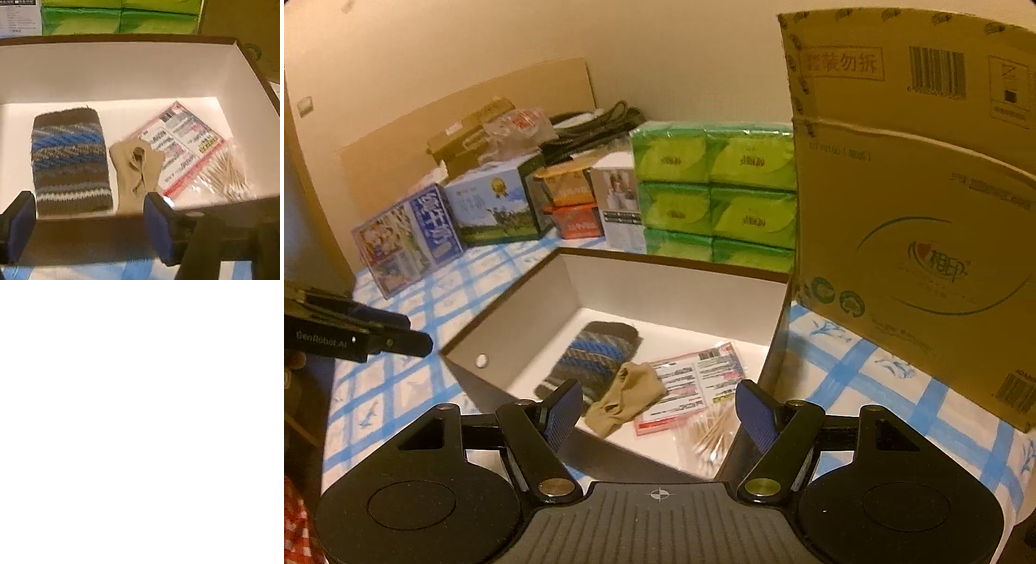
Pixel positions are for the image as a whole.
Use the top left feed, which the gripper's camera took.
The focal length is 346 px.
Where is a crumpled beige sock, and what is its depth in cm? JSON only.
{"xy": [135, 166], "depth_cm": 40.1}
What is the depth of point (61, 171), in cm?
40.0
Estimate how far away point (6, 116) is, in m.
0.479
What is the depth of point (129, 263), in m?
0.342
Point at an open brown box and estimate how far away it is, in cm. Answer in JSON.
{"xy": [123, 43], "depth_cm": 43.2}
